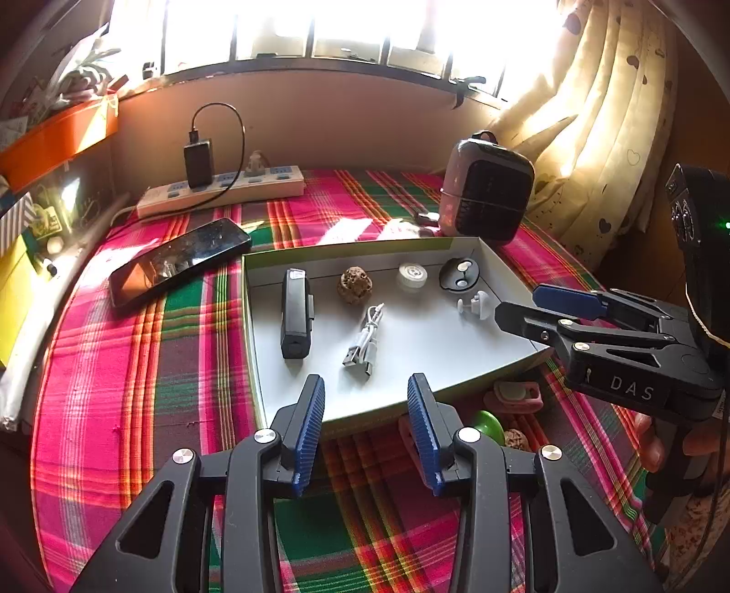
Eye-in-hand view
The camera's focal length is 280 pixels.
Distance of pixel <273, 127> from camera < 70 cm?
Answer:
yes
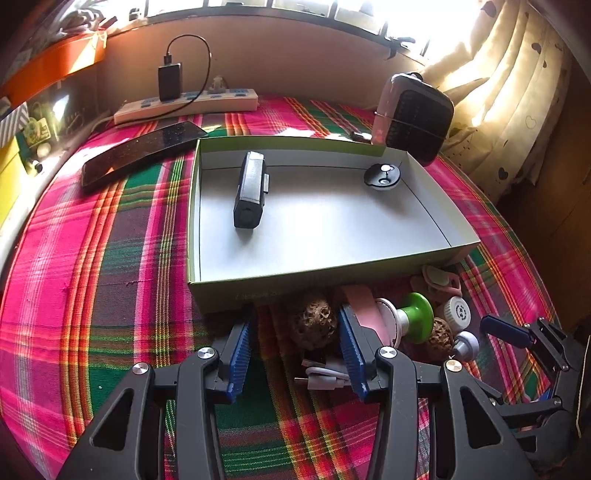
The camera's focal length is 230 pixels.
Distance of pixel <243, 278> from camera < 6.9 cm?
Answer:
no
